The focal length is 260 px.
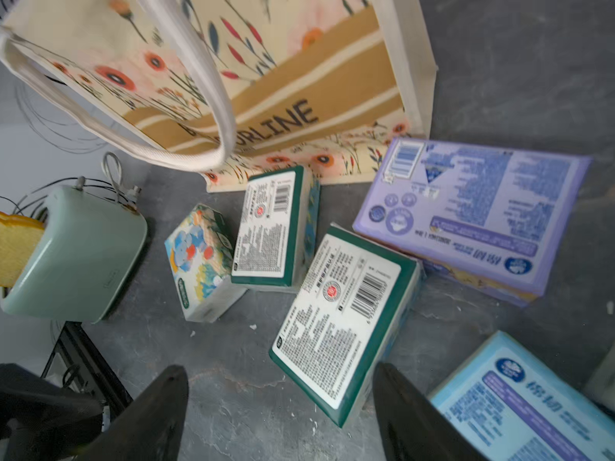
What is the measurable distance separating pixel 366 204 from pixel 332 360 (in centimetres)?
13.5

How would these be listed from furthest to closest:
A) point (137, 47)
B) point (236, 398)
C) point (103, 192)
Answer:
point (103, 192) > point (236, 398) > point (137, 47)

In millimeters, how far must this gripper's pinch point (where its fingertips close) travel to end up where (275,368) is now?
237

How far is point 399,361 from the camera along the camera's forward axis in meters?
0.256

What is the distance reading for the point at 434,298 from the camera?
0.854 ft

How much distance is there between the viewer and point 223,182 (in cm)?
45.3

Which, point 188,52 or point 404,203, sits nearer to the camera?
point 188,52

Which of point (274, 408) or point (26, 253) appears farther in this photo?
point (26, 253)

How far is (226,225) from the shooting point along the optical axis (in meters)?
0.413

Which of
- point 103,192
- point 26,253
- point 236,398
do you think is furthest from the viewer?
point 103,192

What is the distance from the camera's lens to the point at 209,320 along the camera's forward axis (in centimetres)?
35.9

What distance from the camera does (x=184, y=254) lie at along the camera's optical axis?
35.5 cm

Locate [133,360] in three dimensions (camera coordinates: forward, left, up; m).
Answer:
(0.425, 0.308, -0.214)

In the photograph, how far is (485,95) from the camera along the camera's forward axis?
302 mm

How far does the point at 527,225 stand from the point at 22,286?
0.648 metres

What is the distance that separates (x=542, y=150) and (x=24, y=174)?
2.751 feet

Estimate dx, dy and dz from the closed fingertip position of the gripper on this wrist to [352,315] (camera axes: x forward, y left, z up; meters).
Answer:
(0.132, -0.047, -0.018)

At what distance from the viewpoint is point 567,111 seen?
10.35 inches

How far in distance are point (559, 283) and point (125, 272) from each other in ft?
2.041

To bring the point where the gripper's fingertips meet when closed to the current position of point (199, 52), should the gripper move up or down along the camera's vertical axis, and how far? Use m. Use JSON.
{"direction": "up", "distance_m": 0.146}

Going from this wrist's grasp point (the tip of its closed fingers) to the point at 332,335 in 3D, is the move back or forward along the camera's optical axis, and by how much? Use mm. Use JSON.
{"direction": "forward", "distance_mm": 135}

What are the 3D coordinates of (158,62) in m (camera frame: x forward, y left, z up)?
(0.177, 0.109, 0.115)

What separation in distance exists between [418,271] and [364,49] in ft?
0.537

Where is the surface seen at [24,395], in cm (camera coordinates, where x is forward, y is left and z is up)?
(17.1, 21.3, -11.6)

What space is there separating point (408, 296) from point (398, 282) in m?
0.018

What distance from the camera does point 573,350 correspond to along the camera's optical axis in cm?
21.2

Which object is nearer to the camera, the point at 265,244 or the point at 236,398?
the point at 265,244
